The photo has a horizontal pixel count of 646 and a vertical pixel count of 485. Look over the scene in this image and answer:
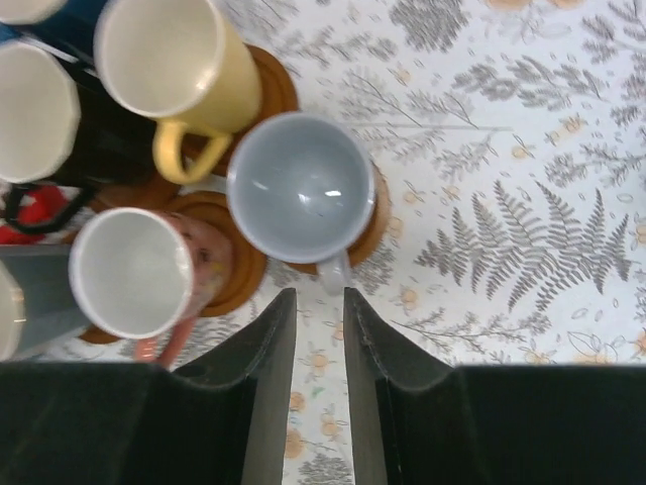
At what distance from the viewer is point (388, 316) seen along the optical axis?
12.84 inches

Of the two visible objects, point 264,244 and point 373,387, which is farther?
point 264,244

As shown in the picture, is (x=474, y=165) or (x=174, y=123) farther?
(x=474, y=165)

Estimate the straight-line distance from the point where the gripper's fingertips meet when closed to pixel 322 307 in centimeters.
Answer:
18.9

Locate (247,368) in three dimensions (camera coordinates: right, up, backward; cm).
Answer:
(-1.5, -2.3, -7.6)

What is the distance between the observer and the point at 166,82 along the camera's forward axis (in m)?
0.244

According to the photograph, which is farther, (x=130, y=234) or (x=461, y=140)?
(x=461, y=140)

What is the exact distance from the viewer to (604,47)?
0.287 metres

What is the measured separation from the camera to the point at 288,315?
4.57 inches

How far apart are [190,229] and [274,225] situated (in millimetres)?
53

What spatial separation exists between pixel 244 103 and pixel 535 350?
28.8 cm

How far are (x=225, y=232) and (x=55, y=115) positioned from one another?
0.144 metres

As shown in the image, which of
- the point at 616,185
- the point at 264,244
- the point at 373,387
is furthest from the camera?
the point at 616,185

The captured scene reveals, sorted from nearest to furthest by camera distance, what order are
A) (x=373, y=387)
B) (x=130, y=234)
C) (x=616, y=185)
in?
1. (x=373, y=387)
2. (x=130, y=234)
3. (x=616, y=185)

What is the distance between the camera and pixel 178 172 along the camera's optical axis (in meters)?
0.247

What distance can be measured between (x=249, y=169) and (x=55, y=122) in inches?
4.81

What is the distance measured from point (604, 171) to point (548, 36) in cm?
10.9

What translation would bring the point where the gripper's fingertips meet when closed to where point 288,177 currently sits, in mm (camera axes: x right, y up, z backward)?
(-23, 68, -130)

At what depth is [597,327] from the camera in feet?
0.980

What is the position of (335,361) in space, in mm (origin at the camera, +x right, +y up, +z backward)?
(10, -97, -336)

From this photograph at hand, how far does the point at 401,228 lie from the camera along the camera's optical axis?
32.0cm

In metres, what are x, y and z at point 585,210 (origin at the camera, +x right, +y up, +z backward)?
(0.198, 0.027, -0.296)

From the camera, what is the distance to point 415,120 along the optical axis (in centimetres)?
31.4

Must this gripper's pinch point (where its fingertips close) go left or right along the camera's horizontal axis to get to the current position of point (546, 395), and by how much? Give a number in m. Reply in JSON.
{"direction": "right", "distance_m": 0.020}

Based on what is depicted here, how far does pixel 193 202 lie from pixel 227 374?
0.289 meters

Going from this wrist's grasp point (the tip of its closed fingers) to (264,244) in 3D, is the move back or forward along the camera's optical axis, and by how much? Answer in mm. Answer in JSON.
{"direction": "forward", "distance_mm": 83}

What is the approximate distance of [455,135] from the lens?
309 mm
